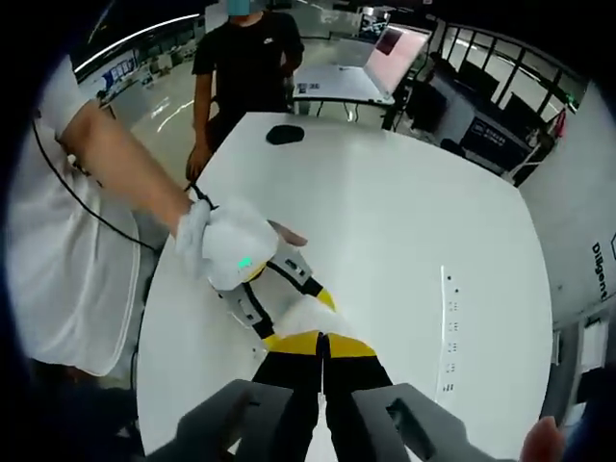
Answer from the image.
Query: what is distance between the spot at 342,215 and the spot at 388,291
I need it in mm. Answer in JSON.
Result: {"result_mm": 169}
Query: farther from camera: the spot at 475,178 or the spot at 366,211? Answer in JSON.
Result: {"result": "spot at 475,178"}
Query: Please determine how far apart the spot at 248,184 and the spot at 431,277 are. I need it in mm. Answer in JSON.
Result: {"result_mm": 425}
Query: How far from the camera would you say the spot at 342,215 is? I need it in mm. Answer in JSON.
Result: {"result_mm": 396}
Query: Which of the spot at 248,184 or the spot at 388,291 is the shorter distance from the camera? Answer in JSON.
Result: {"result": "spot at 388,291"}
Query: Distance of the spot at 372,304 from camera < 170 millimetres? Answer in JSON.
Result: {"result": false}
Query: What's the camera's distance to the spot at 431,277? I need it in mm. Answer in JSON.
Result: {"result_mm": 353}
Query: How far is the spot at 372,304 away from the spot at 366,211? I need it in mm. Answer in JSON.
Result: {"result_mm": 187}
